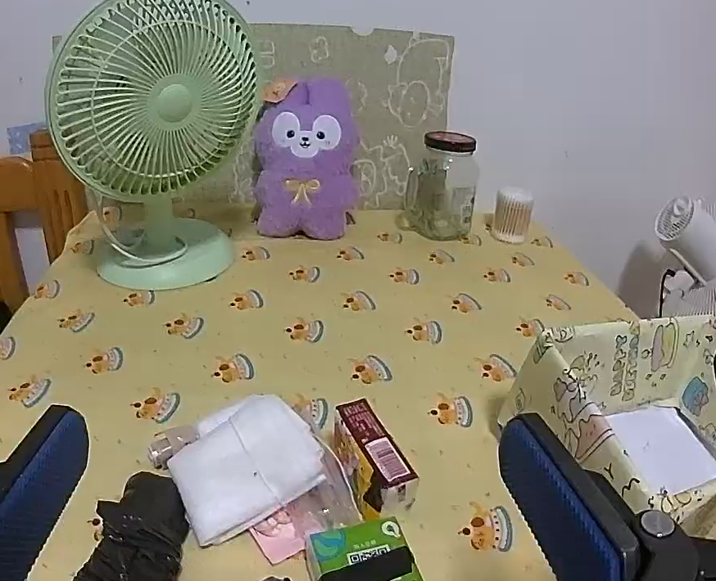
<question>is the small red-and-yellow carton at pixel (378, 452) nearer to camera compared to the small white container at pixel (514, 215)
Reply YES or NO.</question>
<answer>YES.</answer>
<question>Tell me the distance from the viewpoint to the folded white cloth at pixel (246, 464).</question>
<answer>28.1 cm.</answer>
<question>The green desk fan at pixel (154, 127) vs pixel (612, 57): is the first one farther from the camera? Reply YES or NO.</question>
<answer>NO.</answer>
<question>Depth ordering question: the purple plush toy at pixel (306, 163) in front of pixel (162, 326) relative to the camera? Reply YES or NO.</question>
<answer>NO.</answer>
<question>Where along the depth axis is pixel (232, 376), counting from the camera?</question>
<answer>41.4 cm.</answer>
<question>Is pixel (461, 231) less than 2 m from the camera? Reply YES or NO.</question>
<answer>YES.</answer>
